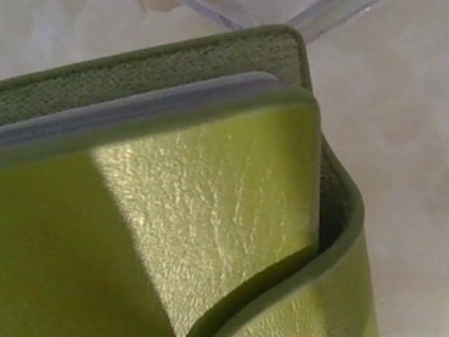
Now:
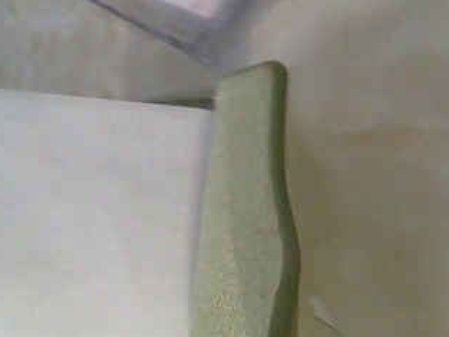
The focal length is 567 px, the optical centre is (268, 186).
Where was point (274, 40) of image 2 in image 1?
[393, 37]
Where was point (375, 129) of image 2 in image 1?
out of view
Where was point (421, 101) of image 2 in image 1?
out of view
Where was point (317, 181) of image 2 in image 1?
out of view
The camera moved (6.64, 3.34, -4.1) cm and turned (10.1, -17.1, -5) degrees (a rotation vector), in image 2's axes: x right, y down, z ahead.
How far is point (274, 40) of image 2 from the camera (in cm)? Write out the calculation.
Match in image 1: (393, 37)
Lens distortion: small
Without the rotation = (393, 37) rotated by (-10.1, 17.1, 5) degrees = (592, 149)
Disparity in x = 592 − 274 = 318 px
Pixels from centre = 592 − 268 = 324 px
Depth = (focal length × move right − pixels from centre × move ahead) / disparity = (567 × 6.64 − 324 × (-4.1)) / 318 = (3764.88 − (-1328.4)) / 318 = 5093.28 / 318 = 16.0 cm
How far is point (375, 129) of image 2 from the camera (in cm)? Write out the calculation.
Match in image 1: out of view, so can't triangulate
Depth by eye ≈ 13.2 cm
